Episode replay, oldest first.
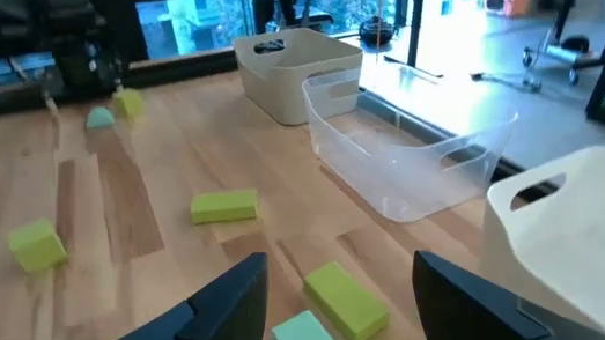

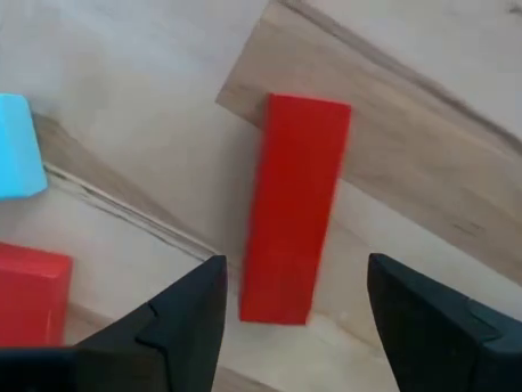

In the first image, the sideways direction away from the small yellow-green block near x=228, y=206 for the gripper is right.
